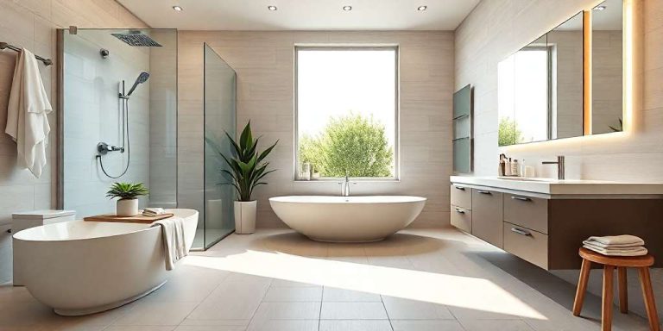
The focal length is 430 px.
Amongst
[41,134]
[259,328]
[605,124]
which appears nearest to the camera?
[259,328]

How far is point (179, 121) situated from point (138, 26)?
2.00 meters

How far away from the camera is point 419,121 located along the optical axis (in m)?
5.82

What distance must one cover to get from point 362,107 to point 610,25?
3668 mm

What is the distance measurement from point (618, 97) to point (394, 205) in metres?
2.36

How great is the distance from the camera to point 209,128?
4.54 metres

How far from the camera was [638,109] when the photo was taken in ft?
8.14

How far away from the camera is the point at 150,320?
242cm

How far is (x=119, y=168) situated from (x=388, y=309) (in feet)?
9.12

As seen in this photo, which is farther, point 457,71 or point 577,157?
point 457,71

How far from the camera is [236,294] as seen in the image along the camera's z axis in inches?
115

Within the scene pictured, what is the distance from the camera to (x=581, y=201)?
7.94 ft

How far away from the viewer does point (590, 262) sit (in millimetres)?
2303

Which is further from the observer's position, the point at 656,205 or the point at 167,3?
the point at 167,3

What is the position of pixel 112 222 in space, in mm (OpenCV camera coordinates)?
(-1611, 422, 3156)

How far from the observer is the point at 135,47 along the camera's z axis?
13.0 feet

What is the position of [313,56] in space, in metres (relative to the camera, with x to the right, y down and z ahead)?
(-0.25, -1.53, 6.02)

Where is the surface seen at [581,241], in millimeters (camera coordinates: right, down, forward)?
(1417, 433, 2432)

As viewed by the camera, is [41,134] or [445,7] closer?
[41,134]

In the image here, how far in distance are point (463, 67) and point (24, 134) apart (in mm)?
4691

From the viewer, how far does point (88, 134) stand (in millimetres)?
3898

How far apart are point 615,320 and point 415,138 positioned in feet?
12.0

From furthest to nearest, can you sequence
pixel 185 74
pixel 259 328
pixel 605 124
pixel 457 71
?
pixel 457 71 > pixel 185 74 > pixel 605 124 > pixel 259 328
